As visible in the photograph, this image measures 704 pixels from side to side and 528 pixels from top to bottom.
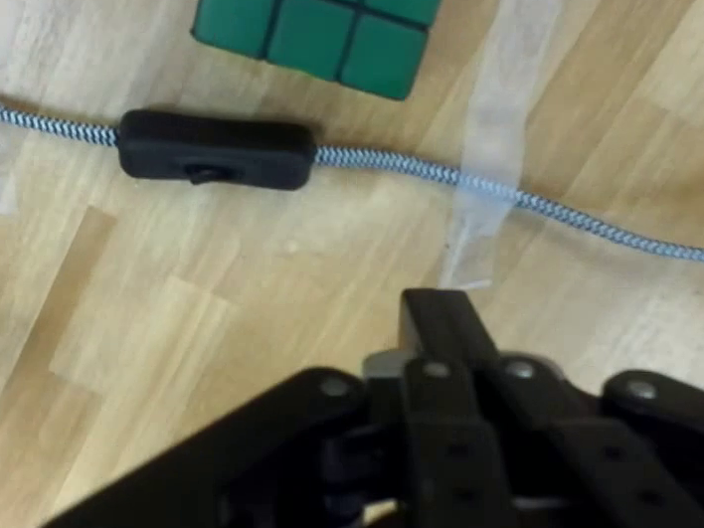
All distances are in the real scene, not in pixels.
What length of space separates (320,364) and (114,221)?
0.288ft

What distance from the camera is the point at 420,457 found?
97 mm

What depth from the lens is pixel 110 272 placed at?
0.244 m

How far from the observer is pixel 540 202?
24.7 cm

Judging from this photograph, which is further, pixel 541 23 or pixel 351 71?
pixel 541 23

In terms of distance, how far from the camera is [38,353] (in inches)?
9.92

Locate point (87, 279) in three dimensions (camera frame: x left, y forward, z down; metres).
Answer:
(0.091, 0.244, 0.005)

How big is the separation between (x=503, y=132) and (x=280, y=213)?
0.078 m

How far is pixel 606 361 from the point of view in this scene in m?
0.274

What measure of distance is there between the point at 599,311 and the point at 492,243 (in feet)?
0.159

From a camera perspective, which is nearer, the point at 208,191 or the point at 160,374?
the point at 208,191

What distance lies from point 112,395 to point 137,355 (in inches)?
0.74

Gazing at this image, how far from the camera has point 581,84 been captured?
0.237 meters

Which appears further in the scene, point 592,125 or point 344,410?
point 592,125

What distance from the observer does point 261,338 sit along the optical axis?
258 mm

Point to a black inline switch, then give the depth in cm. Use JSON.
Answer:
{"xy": [215, 150], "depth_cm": 21.3}

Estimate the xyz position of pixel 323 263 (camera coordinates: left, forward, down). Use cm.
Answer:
(1.0, 25.1, 0.0)

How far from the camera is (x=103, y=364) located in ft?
0.838
